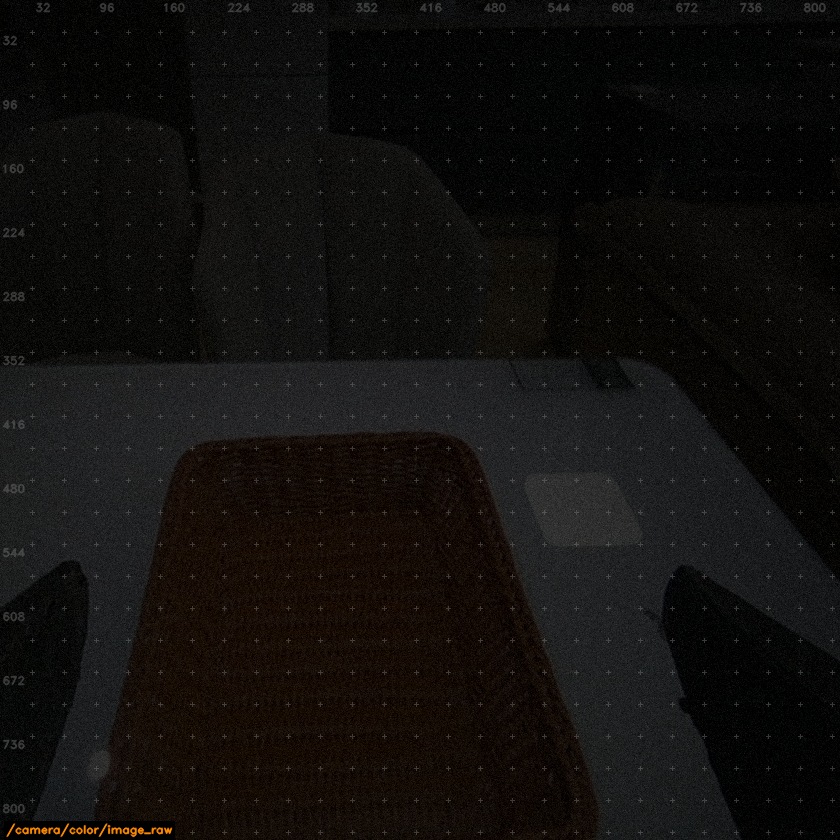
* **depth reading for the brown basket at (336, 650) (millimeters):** 479
